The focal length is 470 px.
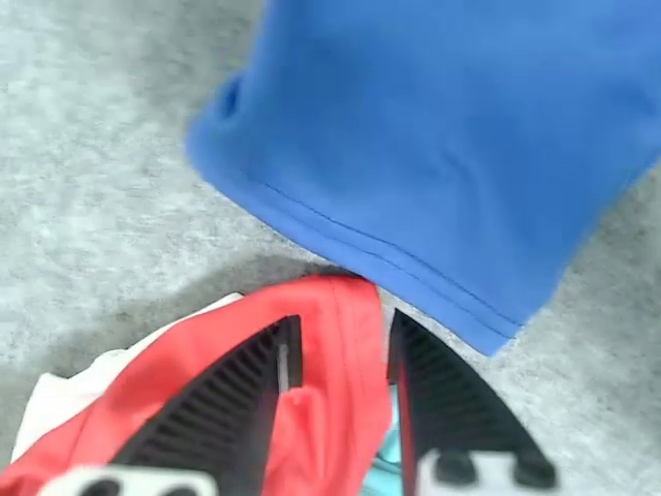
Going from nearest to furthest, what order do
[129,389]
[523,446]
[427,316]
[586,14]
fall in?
[523,446] → [586,14] → [129,389] → [427,316]

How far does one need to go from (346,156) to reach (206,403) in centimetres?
10.8

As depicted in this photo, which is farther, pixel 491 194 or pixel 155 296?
pixel 155 296

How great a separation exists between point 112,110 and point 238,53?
0.185 ft

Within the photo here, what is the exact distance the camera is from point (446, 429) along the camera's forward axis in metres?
0.087

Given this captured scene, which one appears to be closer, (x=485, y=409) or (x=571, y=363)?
(x=485, y=409)

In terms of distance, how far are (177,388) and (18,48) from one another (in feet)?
0.480

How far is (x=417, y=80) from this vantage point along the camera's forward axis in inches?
6.63

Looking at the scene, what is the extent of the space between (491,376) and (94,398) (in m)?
0.175

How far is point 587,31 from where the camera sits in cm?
16.1

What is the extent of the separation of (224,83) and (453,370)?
5.29 inches

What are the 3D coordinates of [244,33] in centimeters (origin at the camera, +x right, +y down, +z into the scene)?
(-3.1, -7.9, 17.2)

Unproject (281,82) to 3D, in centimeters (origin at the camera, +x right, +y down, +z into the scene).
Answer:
(-1.7, -5.9, 16.6)

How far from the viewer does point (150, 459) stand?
0.080 m

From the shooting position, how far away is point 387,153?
17.5cm

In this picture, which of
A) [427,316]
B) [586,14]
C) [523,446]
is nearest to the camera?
[523,446]

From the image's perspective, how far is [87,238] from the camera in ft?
0.677

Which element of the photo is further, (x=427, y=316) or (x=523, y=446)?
(x=427, y=316)

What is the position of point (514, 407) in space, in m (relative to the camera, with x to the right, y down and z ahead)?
(0.085, 0.073, 0.215)

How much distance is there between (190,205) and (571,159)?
0.150m

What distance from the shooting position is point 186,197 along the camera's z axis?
0.642ft

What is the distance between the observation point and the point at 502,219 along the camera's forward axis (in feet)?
0.583

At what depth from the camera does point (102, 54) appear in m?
0.179
